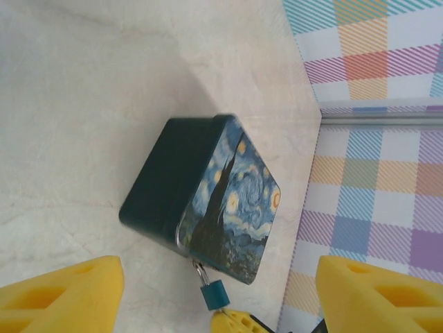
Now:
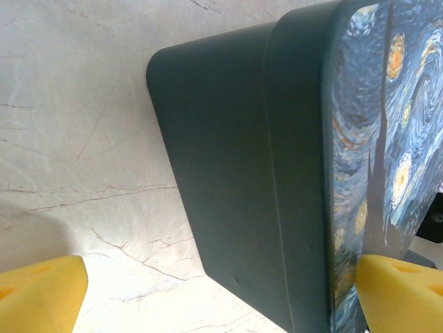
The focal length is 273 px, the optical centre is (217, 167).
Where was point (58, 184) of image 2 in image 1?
[48, 195]
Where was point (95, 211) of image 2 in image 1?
[62, 211]
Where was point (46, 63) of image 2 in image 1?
[54, 141]
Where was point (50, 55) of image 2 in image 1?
[56, 138]
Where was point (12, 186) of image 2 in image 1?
[29, 194]
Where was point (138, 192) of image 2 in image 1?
[85, 205]
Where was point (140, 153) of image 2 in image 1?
[89, 185]
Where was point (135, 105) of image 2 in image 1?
[90, 161]
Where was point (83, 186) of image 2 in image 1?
[59, 198]
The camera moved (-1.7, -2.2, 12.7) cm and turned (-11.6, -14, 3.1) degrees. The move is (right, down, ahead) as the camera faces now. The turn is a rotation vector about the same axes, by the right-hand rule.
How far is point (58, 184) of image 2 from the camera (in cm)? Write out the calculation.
Same point in image 1: (48, 195)
Lens distortion: small
Corrected for the turn = (48, 195) rotated by (11.6, 14, -3.1) degrees = (130, 146)
Shift in x = 130 - 58 = 72 px
Pixels from centre = 130 - 217 = -87 px
Depth = (focal length · move right - pixels from centre · move ahead) / shift = (273 · (-1.7) - (-87) · 12.7) / 72 = (-464.1 - (-1104.9)) / 72 = 640.8 / 72 = 8.9 cm
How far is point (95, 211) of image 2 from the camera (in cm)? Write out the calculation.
Same point in image 1: (62, 211)
Lens distortion: small
Corrected for the turn = (62, 211) rotated by (11.6, 14, -3.1) degrees = (143, 159)
Shift in y = 159 - 211 = -52 px
Pixels from centre = 159 - 167 = -8 px
Depth = (focal length · move down - pixels from centre · move ahead) / shift = (273 · (-2.2) - (-8) · 12.7) / (-52) = (-600.6 - (-101.6)) / (-52) = -499 / (-52) = 9.6 cm
